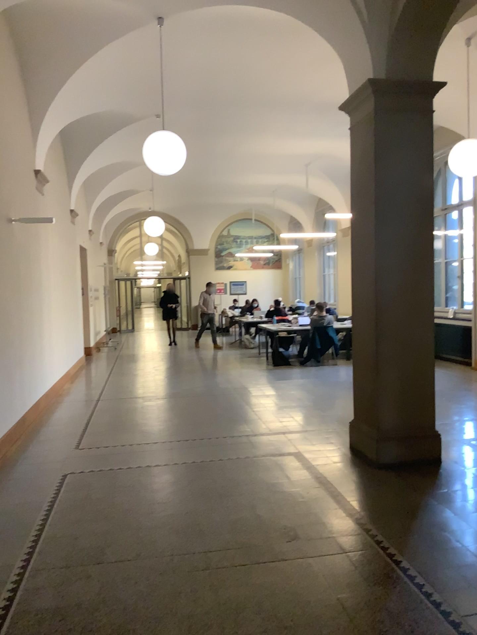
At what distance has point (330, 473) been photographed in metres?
4.35

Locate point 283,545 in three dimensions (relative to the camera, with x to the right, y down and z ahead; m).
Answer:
(0.27, 1.41, 3.15)

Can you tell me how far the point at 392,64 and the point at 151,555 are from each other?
13.7 feet

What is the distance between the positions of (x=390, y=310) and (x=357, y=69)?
7.24 ft

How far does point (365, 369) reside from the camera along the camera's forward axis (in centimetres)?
487

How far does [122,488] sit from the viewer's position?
13.5 ft

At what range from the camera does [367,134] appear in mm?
4625

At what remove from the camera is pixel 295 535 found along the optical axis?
10.7 ft

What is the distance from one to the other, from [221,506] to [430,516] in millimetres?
1419

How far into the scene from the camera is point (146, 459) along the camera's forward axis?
4.81 meters

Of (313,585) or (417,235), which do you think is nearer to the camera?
(313,585)

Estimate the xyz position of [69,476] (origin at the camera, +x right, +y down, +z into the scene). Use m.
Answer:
(-1.41, 1.39, 4.41)

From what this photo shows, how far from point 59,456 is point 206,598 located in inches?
108

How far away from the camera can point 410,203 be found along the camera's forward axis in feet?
14.7

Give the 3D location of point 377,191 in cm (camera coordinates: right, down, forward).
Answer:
(121, -103, 455)

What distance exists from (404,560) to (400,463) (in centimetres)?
162

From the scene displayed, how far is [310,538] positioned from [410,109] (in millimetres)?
3504

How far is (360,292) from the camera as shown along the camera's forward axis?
15.9 ft

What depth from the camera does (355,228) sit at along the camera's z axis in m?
4.87
